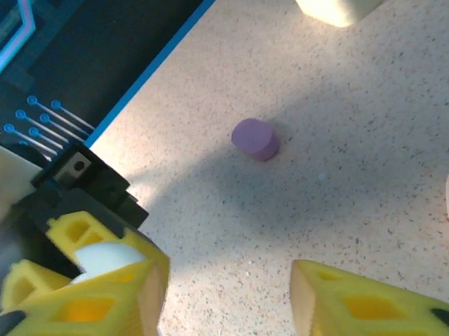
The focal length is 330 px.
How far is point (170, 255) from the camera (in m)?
0.386
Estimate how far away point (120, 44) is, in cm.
66.7
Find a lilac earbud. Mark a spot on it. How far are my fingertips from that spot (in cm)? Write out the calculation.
Where the fingertips would meet: pixel (225, 276), depth ≈ 9.3 cm
Lilac earbud: pixel (254, 139), depth ≈ 36.3 cm
Ahead = object depth - fingertip depth = 36.3 - 9.3 = 27.0 cm
Right of the fingertips ≈ 3.7 cm
Down from the fingertips ≈ -5.5 cm
Total distance = sqrt(ahead^2 + right^2 + down^2) = sqrt(27.0^2 + 3.7^2 + (-5.5)^2) = 27.8 cm
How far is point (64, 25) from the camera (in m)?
0.601
